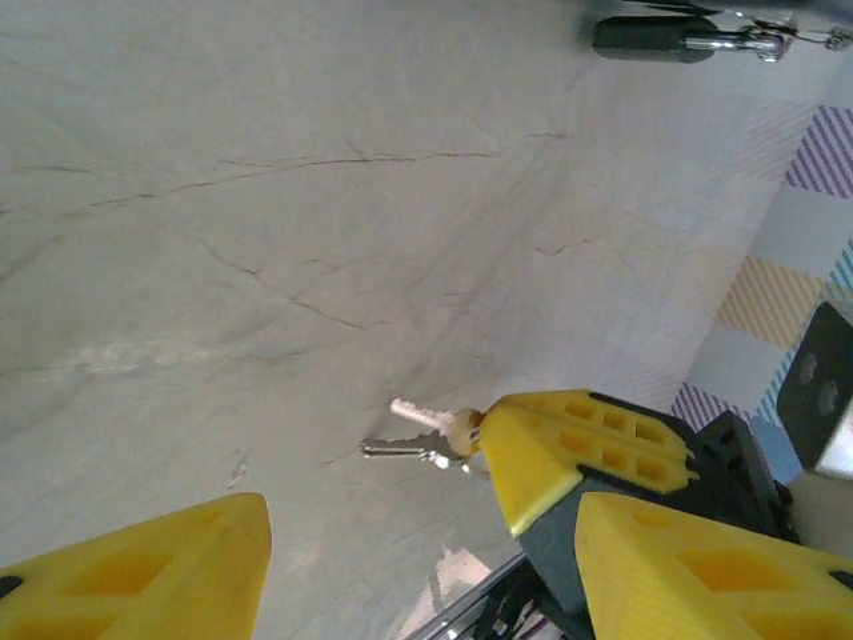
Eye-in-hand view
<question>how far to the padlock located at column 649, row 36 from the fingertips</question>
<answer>15.5cm.</answer>
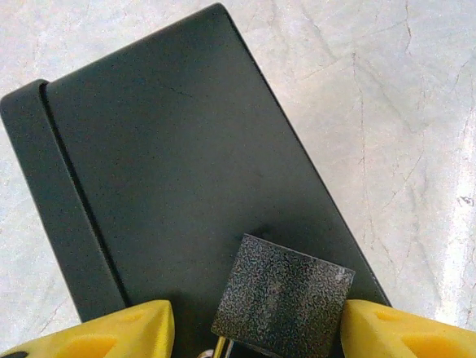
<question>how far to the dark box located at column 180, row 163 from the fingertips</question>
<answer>5.4cm.</answer>
